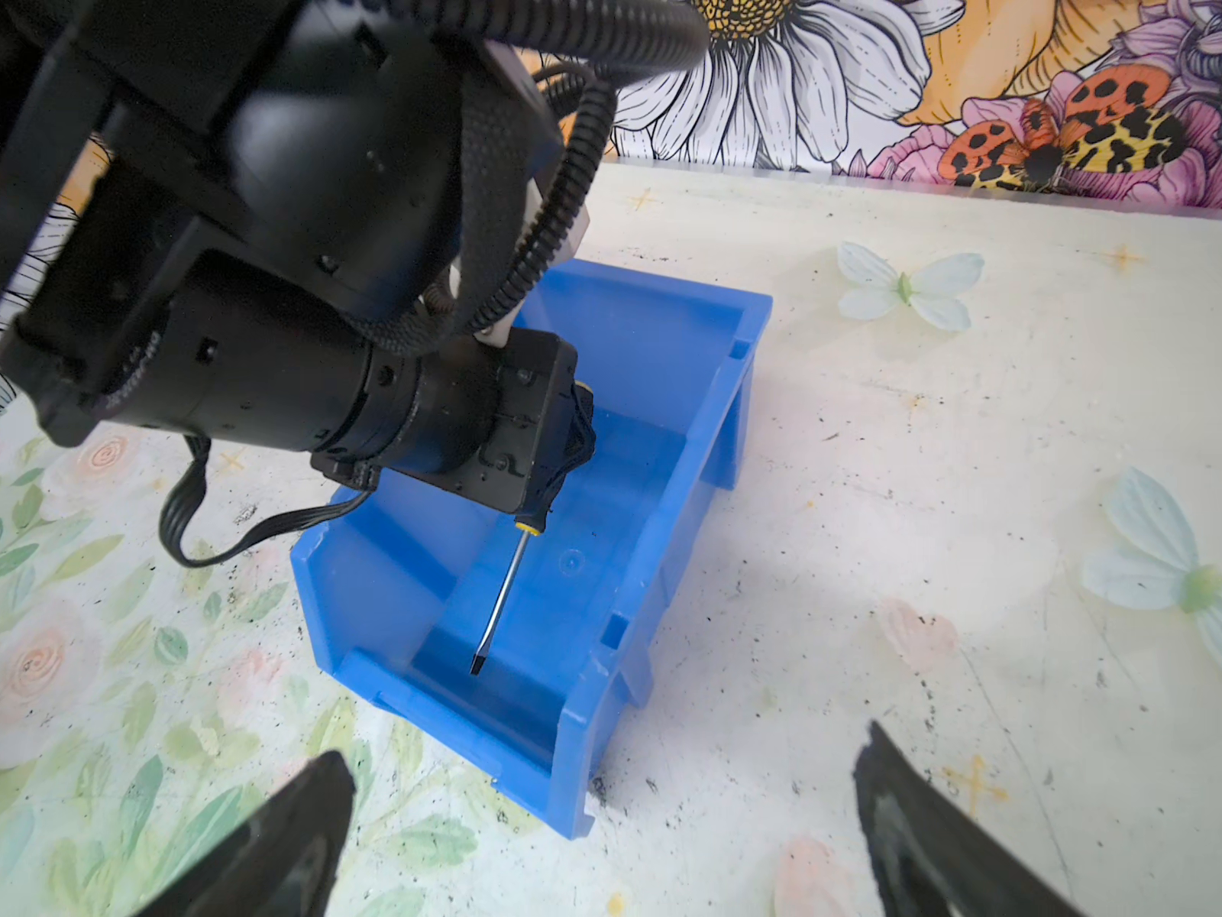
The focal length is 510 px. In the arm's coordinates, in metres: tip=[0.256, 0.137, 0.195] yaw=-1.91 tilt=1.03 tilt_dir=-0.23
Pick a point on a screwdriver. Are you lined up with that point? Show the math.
Screwdriver: at (483, 651)
Spot straight below the gripper: (668, 804)
Offset right in the image ≈ -0.099 m
Offset up in the image ≈ 0.071 m
Image right, in the arm's axes = (cos(yaw), sin(yaw)) = (cos(-1.91), sin(-1.91)) = (-0.333, -0.943)
Image up, in the arm's axes = (-sin(yaw), cos(yaw)) = (0.943, -0.333)
Move = offset right × image right + offset up × image up = -0.099 × (-0.333, -0.943) + 0.071 × (0.943, -0.333) = (0.100, 0.070) m
Target = tip + move = (0.256, 0.137) + (0.100, 0.070) = (0.356, 0.207) m
Distance to move = √(0.100² + 0.070²) = 0.122 m
Lined up (within 0.02 m)? 0.122 ≥ 0.02, so no
